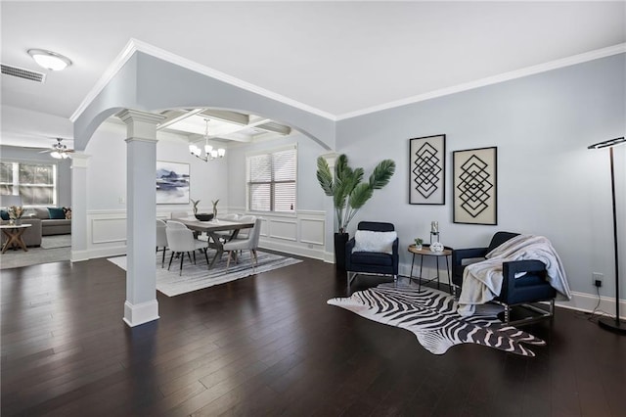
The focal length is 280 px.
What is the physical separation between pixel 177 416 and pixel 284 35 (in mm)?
2988

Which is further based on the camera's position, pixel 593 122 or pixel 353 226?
pixel 353 226

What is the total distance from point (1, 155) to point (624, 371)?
13.7 metres

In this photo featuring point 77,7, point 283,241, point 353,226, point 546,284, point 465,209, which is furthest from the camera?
point 283,241

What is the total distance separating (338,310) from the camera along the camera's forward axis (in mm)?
3070

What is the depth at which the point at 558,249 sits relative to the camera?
3193 millimetres

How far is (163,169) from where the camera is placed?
674 cm

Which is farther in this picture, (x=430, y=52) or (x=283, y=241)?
(x=283, y=241)

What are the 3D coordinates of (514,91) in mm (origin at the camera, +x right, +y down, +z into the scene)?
(2462, -1432, 3414)

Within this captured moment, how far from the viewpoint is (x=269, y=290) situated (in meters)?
3.74

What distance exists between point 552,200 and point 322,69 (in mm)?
3057

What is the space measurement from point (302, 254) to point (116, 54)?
4.41 m

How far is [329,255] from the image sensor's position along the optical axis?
531 cm

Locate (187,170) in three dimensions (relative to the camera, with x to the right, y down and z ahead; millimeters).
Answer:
(-3229, -967, 7160)

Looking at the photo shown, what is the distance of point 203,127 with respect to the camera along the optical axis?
6.25 metres

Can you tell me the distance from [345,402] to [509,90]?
12.7 feet

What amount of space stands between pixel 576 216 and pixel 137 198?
465 centimetres

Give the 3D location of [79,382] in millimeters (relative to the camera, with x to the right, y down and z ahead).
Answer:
(-1555, 1157, 1857)

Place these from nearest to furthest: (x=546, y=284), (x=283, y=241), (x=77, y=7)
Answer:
(x=77, y=7) → (x=546, y=284) → (x=283, y=241)

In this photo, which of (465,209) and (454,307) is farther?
(465,209)

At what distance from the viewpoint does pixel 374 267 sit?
3.78 m

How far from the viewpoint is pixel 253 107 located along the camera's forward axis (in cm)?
372

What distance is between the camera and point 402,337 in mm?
2504
